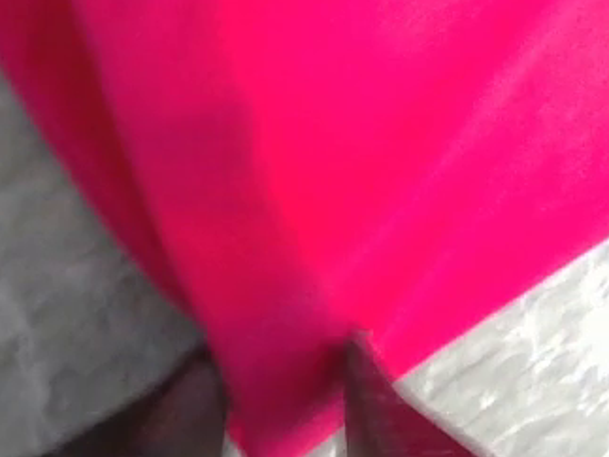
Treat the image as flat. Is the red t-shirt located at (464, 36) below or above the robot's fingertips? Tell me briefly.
In the image, the red t-shirt located at (464, 36) is above the robot's fingertips.
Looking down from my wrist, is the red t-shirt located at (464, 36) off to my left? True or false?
false
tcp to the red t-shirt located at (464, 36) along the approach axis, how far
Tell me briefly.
4.3 centimeters more.
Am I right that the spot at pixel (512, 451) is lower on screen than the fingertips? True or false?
True.
